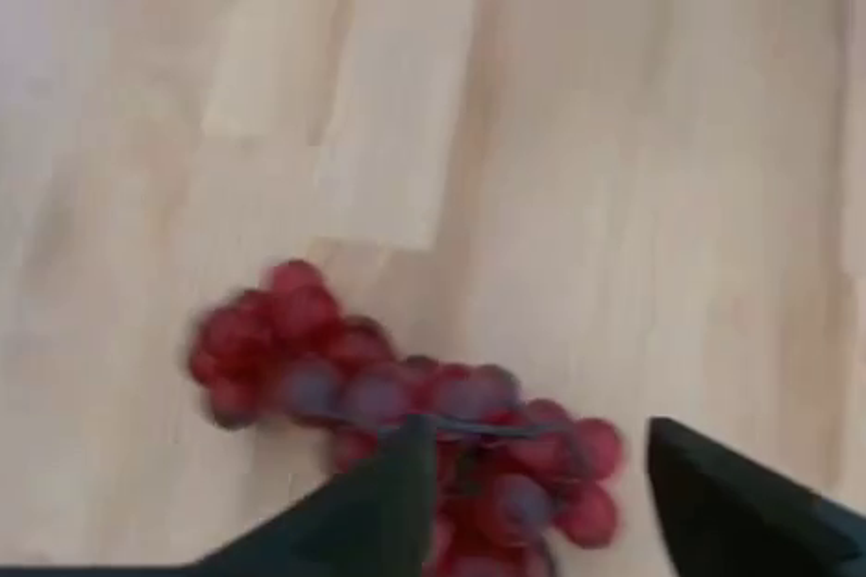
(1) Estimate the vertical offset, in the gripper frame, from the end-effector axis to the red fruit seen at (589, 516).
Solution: Shift 0.040 metres down.
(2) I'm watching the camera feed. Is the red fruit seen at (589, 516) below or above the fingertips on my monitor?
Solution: In the camera image, the red fruit seen at (589, 516) is below the fingertips.
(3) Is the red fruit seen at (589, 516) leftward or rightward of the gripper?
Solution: My answer: right.
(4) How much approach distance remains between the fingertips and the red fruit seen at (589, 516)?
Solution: About 0.030 metres.
